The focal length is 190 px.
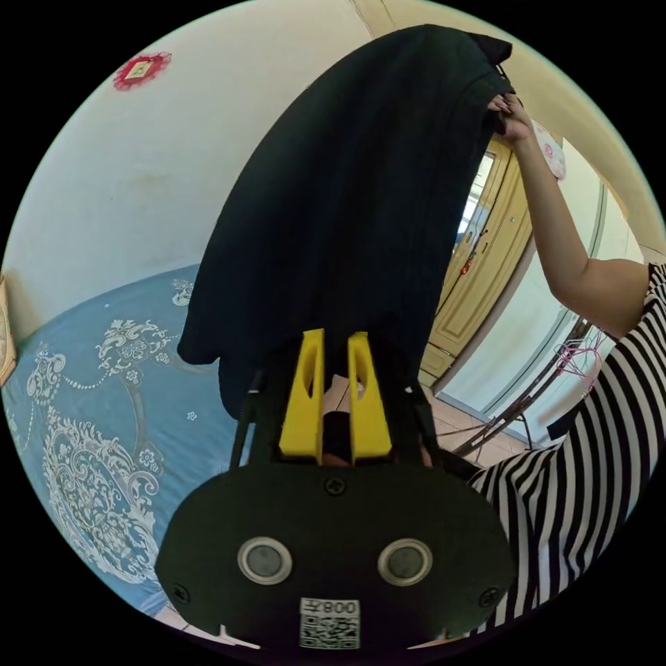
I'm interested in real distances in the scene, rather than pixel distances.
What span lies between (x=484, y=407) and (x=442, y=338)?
1.00 meters

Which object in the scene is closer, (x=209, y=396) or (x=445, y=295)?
(x=209, y=396)

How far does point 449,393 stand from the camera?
1841 millimetres

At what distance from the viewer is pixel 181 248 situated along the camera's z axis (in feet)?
3.10

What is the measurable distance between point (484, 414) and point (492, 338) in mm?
983

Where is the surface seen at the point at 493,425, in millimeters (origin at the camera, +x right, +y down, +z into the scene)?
(1155, 627, 1068)

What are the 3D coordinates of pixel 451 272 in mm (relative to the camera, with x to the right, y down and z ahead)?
(986, -574, 1437)

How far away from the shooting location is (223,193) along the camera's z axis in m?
0.97

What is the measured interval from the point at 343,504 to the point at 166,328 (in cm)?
91.3

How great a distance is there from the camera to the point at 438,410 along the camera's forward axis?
5.688 feet

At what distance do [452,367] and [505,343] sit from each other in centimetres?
59.6

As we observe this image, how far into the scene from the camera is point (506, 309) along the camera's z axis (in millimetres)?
1272

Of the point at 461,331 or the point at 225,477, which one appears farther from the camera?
the point at 461,331

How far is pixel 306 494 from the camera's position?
0.147 feet

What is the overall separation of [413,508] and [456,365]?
2.11 m

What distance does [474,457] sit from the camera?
4.343 feet

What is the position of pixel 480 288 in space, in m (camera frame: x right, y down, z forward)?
(1.255, -0.453, 1.391)

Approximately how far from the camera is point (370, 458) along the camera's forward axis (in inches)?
2.42

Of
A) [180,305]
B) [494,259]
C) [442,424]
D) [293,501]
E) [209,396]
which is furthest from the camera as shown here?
[442,424]

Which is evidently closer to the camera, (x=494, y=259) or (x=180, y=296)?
(x=180, y=296)

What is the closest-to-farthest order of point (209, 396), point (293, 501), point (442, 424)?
1. point (293, 501)
2. point (209, 396)
3. point (442, 424)

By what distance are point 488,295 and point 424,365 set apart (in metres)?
0.94

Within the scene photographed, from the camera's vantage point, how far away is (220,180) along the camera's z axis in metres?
0.89
